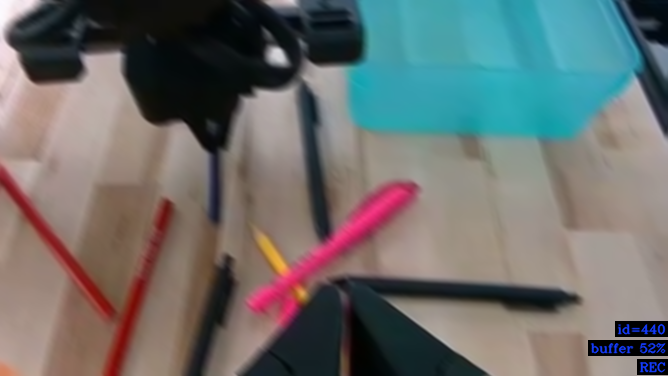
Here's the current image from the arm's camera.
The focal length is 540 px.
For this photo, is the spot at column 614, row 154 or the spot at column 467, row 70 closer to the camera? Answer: The spot at column 467, row 70.
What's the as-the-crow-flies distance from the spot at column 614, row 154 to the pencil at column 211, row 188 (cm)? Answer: Approximately 28.4 cm.
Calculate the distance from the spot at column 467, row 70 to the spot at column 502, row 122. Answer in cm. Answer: Approximately 6.3 cm.
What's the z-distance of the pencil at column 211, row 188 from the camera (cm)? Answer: Approximately 34.6 cm.
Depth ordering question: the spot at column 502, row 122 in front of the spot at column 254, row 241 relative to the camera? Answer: No.
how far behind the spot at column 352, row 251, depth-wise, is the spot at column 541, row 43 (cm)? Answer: Approximately 13.2 cm.
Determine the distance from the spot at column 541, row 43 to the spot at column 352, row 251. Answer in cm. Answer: Approximately 26.3 cm.
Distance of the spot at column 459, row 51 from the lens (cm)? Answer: Approximately 45.1 cm.
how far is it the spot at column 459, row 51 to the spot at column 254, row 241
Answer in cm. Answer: Approximately 24.1 cm.
